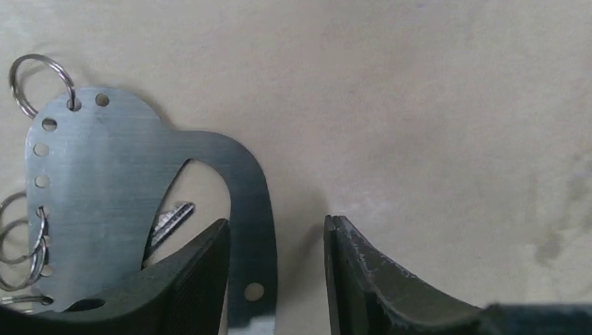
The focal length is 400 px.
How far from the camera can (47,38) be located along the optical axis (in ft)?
0.436

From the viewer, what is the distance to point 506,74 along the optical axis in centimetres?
16.3

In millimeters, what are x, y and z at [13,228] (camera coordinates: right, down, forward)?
(-98, 21, 141)

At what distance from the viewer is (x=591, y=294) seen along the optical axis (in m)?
0.188

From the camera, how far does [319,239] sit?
0.160 meters

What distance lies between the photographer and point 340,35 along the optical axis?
0.488ft

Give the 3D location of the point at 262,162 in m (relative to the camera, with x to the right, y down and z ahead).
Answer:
(-0.012, -0.002, 0.152)

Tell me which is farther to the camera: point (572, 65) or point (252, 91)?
point (572, 65)

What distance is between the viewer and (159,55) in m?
0.140

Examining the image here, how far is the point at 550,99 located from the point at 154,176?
0.536 feet

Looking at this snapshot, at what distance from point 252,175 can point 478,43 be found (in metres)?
0.104

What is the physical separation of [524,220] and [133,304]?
166 millimetres

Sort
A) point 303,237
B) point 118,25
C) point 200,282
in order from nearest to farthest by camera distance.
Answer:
point 200,282
point 118,25
point 303,237

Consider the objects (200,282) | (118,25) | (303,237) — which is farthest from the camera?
(303,237)

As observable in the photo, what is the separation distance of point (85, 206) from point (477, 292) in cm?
16.3

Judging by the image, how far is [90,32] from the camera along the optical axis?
0.135 metres

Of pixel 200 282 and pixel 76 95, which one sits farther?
pixel 76 95

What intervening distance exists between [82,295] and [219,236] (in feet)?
0.217

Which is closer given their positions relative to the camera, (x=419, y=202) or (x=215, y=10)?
(x=215, y=10)

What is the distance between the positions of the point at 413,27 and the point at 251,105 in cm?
6.9

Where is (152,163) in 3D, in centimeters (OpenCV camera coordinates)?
(-5.1, -0.1, 14.4)

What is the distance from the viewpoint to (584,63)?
168 mm

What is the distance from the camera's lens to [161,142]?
143mm
